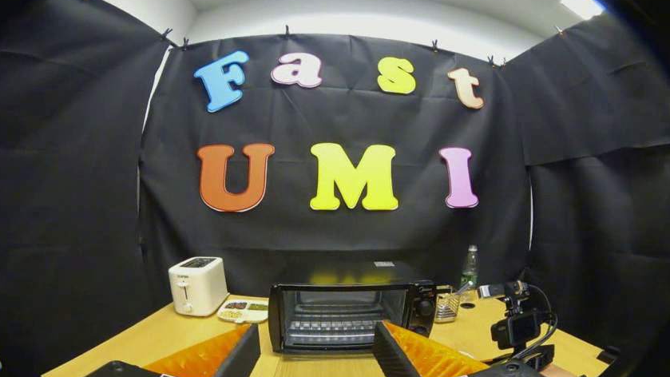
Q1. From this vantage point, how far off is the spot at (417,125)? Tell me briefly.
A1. Approximately 1.053 m.

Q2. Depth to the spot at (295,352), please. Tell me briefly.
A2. I'd say 0.404 m.

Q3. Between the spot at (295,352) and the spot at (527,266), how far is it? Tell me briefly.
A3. Around 1.084 m.

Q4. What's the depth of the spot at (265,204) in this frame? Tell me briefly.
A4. About 0.924 m from the camera.

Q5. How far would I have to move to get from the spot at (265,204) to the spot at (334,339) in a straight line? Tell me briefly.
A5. Roughly 0.618 m in a straight line.

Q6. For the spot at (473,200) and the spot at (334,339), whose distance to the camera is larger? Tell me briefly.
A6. The spot at (473,200).

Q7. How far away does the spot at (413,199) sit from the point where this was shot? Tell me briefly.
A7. Looks like 0.982 m.

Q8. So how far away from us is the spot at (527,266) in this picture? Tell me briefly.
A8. It's roughly 0.878 m from the lens.

